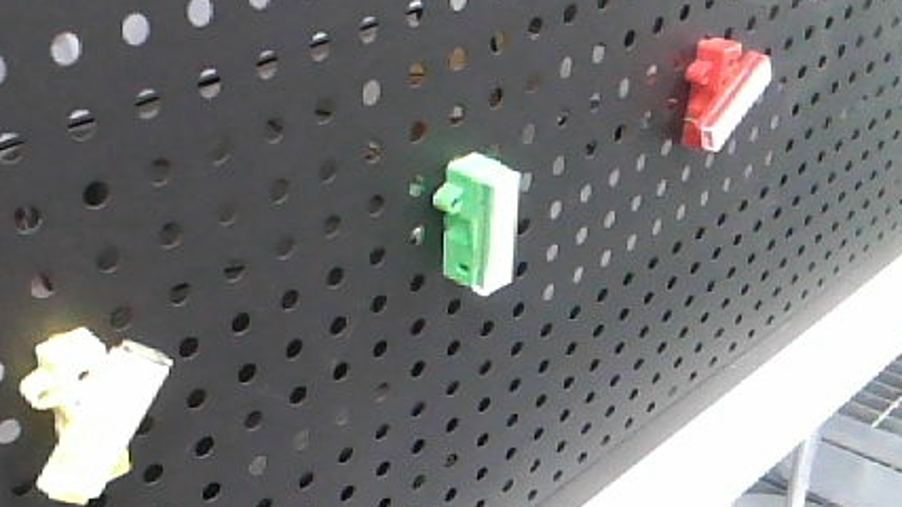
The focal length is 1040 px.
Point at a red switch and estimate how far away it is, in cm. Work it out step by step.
Pixel: (729, 74)
Endpoints: (695, 146), (741, 46)
Span in the image = sqrt((741 - 695)**2 + (146 - 46)**2) = 110 px
True span ~ 3.5 cm
Depth = focal length * true span / span in the image = 1040 * 3.5 / 110 = 33.1 cm
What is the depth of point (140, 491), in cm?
26.7
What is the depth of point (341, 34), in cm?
25.3
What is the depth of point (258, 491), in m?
0.295
